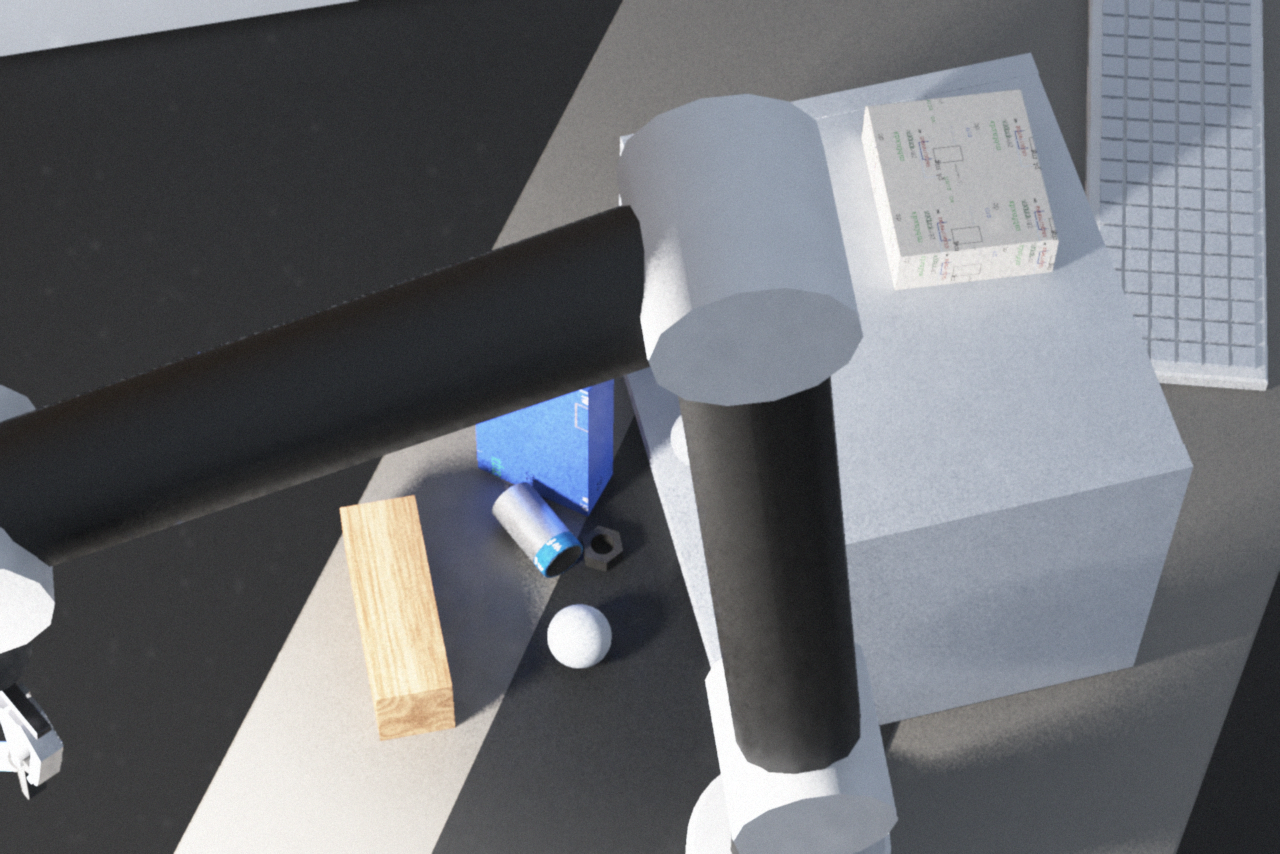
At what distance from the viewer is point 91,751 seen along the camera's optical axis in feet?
9.833

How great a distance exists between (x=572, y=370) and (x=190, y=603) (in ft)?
4.899

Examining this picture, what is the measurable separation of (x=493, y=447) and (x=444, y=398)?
29.03 inches

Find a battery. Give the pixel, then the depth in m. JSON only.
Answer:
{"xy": [537, 529], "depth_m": 2.360}

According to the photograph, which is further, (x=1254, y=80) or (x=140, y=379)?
(x=1254, y=80)

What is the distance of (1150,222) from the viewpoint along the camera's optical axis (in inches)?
99.17

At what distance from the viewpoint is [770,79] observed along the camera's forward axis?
2597mm

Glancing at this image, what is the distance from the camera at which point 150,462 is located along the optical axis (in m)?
1.685

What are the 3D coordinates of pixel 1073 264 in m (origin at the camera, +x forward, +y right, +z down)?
(2.191, 0.273, -0.102)

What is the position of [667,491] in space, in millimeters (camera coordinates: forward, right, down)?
(2394, 19, 44)

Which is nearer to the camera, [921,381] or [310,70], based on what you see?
[921,381]

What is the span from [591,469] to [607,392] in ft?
0.231

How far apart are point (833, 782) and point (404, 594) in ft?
1.239

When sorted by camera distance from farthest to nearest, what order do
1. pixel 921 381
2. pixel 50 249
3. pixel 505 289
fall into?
pixel 50 249
pixel 921 381
pixel 505 289

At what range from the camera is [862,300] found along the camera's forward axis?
2.175 meters

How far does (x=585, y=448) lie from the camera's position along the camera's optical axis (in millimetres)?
2322

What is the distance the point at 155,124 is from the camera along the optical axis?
3.335 meters

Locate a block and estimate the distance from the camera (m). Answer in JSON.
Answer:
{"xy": [398, 618], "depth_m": 2.292}

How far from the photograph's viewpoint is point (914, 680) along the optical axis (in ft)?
7.472
